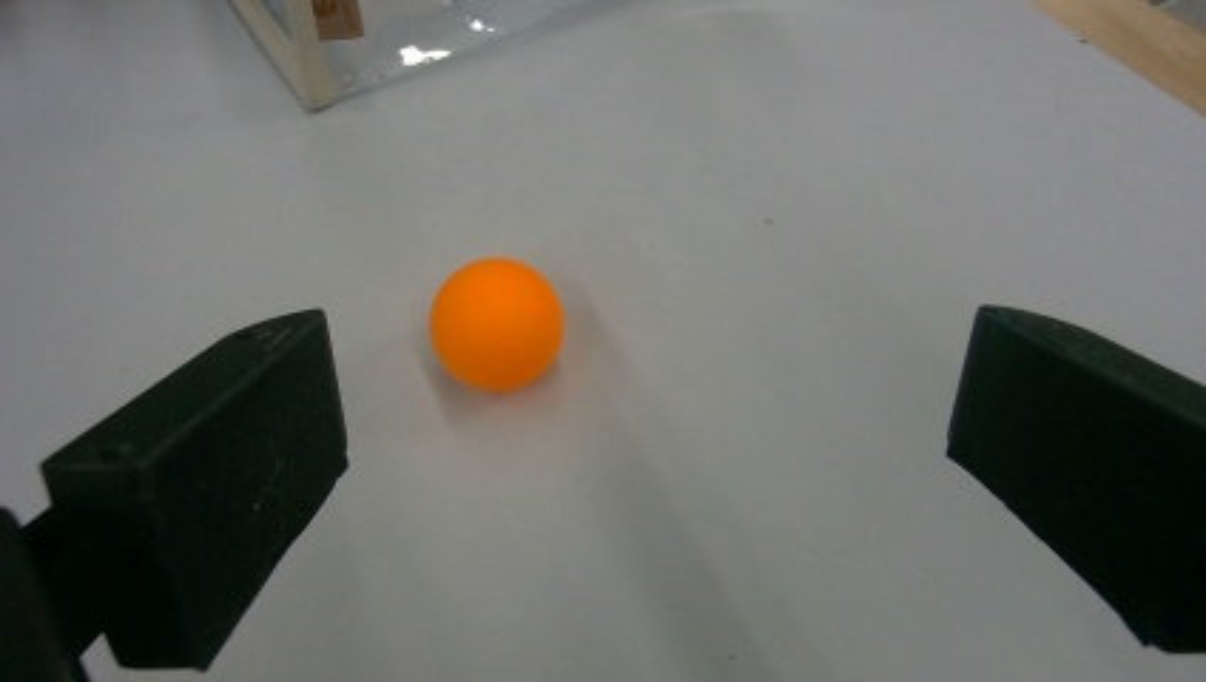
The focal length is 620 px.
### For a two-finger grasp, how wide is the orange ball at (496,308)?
The orange ball at (496,308): about 0.038 m.

